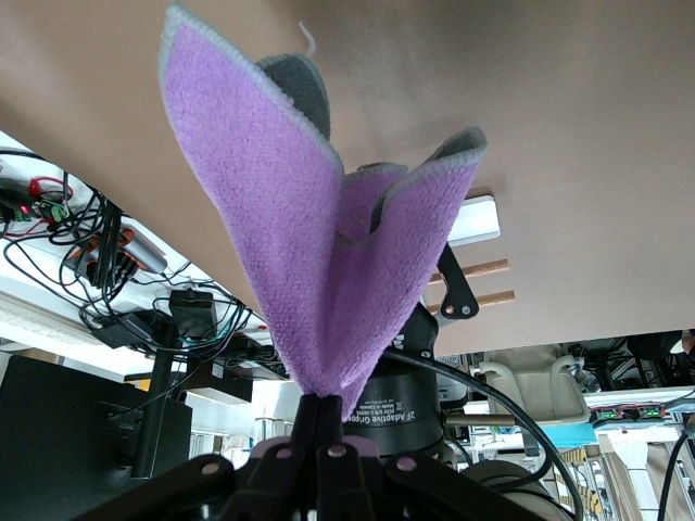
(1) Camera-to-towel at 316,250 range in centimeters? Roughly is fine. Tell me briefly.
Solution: Roughly 16 cm from the viewpoint.
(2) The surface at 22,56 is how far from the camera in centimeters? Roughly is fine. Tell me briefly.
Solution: Approximately 38 cm.
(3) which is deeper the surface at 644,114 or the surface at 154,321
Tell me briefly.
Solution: Farther: the surface at 154,321
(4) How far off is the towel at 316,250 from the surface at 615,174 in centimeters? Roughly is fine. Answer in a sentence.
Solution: I get 51 cm.
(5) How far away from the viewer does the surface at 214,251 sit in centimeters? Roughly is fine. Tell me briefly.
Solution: Around 69 cm.
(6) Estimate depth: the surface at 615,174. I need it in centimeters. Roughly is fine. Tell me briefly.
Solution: 52 cm or so.
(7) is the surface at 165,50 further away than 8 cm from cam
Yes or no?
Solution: yes
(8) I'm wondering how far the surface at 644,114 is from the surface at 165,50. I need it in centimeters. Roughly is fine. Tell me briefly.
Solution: Around 48 cm.
